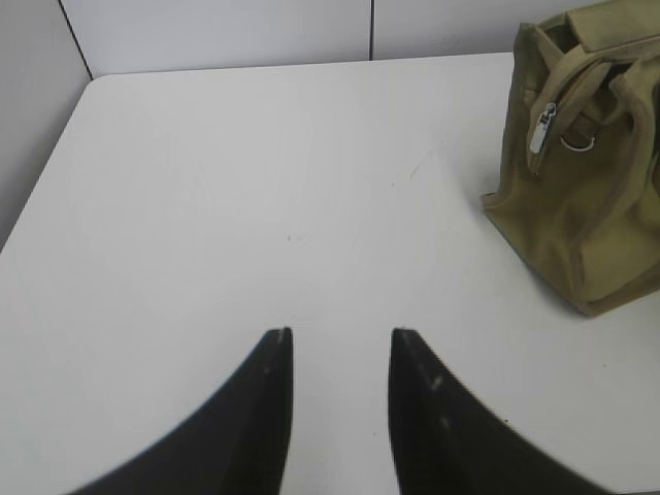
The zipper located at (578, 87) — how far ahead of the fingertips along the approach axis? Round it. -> 25 cm
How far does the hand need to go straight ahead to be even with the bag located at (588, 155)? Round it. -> 26 cm
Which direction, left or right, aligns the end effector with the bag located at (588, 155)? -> Right
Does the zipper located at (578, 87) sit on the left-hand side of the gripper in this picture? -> No
